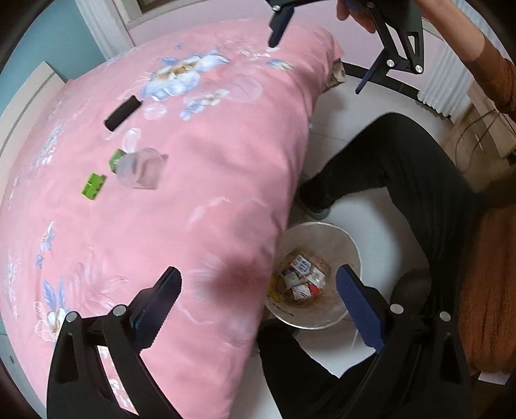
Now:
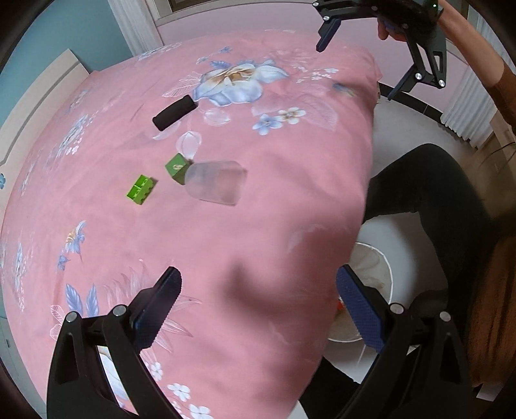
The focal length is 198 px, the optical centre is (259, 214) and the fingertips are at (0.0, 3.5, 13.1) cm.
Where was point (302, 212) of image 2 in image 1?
[209, 186]
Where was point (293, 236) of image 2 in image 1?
[195, 211]
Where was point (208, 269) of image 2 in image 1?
[133, 249]
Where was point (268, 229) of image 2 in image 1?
[176, 206]
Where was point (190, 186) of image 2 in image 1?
[124, 177]
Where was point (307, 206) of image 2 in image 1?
[214, 180]
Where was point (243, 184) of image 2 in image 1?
[163, 168]
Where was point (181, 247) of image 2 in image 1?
[117, 232]
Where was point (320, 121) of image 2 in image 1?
[242, 97]
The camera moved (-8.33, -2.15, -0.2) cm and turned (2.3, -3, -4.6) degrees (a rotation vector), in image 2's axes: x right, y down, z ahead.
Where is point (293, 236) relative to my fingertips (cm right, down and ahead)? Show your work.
Same point in image 1: (195, 211)
Lens distortion: small
With the camera's turn undone = (195, 211) rotated by (-2.3, 3, 4.6) degrees = (206, 214)
Shift in x = 206 - 293 = -87 px
Pixels from centre = 206 - 259 = -53 px
Depth = (focal length · move right - pixels from centre · move ahead) / shift = (198 · (-8.33) - (-53) · (-0.2)) / (-87) = (-1649.34 - 10.6) / (-87) = -1659.94 / (-87) = 19.1 cm
Right of the camera = (x - centre x) · depth / focal length = (293 - 259) · 19.1 / 198 = 3.3 cm
Down from the camera = (y - centre y) · depth / focal length = (236 - 214) · 19.1 / 198 = 2.1 cm
Offset = (right, down, depth) - fingertips = (3.3, 2.1, 19.1) - (0.0, 3.5, 13.1) = (3.3, -1.4, 6.0) cm
Between the fingers? no
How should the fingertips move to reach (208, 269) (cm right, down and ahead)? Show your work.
Same point in image 1: (133, 249)
Lens distortion: too large to triangulate
Estimated depth ≈ 19.6 cm
Right of the camera ≈ -5.4 cm
Down from the camera ≈ 5.8 cm
Offset = (right, down, depth) - fingertips = (-5.4, 5.8, 19.6) - (0.0, 3.5, 13.1) = (-5.4, 2.3, 6.5) cm
Between the fingers? no
